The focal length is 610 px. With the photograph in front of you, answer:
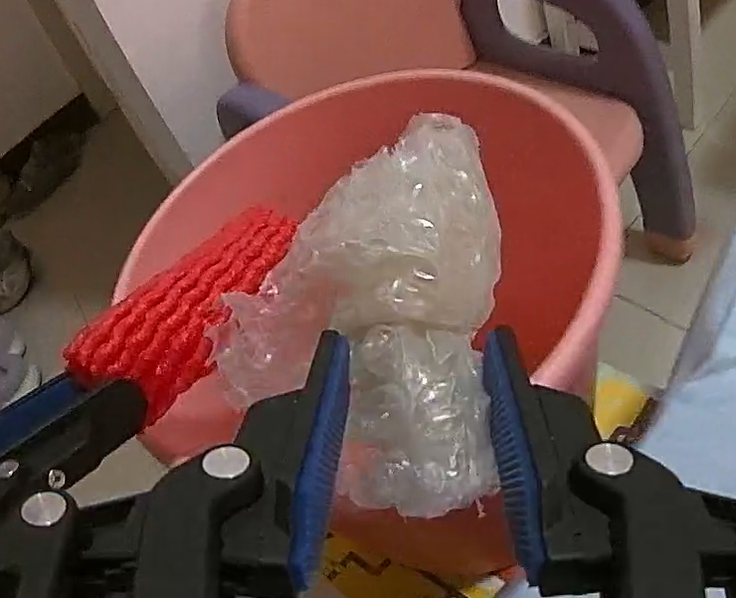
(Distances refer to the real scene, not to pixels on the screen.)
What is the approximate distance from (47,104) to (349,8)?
1418 mm

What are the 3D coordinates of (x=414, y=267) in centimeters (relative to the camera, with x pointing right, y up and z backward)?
(1.0, 0.7, -12.6)

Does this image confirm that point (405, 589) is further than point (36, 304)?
No

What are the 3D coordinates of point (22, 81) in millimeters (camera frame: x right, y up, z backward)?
(-1048, 596, -1533)

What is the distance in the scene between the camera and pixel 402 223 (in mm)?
130

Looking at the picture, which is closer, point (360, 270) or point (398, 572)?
point (360, 270)

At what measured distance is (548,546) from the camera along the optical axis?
7.0 centimetres

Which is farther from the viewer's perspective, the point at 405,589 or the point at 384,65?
the point at 384,65

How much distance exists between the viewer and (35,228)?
1.450 meters

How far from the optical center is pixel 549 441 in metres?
0.089

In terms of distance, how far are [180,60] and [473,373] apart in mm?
636

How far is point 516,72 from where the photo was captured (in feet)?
2.341

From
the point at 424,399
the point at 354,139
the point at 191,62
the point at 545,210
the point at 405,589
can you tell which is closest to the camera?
the point at 424,399

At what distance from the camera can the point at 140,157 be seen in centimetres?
145.9

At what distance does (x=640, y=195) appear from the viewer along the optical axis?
0.701m

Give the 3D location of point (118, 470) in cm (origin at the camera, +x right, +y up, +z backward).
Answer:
(-39.2, -28.1, -89.1)

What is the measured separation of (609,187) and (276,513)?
6.95 inches

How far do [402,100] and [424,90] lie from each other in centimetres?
1.5

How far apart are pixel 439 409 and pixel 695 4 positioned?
2.854ft

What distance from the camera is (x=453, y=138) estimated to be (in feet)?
0.474

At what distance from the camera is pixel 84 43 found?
72.5cm

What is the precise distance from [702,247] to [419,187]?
763 mm

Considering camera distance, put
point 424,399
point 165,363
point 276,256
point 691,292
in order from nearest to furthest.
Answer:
point 424,399 → point 165,363 → point 276,256 → point 691,292
